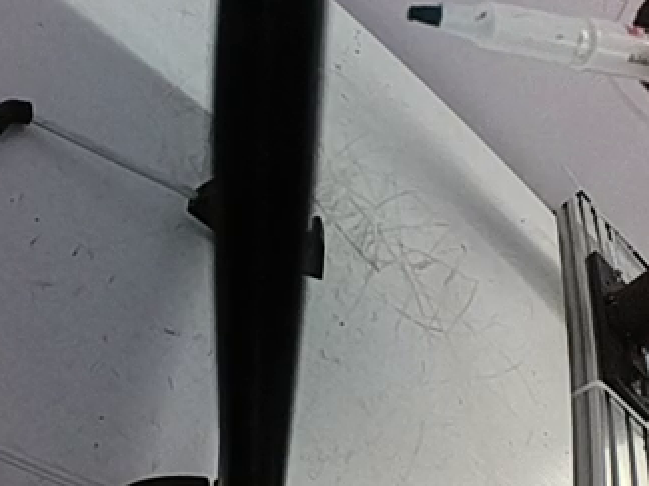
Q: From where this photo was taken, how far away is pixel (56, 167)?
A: Seen from the camera, pixel (56, 167) lies at a depth of 11.1 inches.
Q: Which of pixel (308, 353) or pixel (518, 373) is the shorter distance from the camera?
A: Comparing how far pixel (308, 353) and pixel (518, 373) are from the camera, the nearer is pixel (308, 353).
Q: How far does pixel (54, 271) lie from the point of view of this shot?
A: Judging by eye, pixel (54, 271) is 9.9 inches from the camera.
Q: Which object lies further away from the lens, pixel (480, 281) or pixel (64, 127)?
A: Given pixel (480, 281) and pixel (64, 127), the farther one from the lens is pixel (480, 281).
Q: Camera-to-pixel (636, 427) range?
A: Seen from the camera, pixel (636, 427) lies at a depth of 19.7 inches.
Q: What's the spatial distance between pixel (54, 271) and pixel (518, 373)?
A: A string stretched from pixel (54, 271) to pixel (518, 373) would measure 12.7 inches.
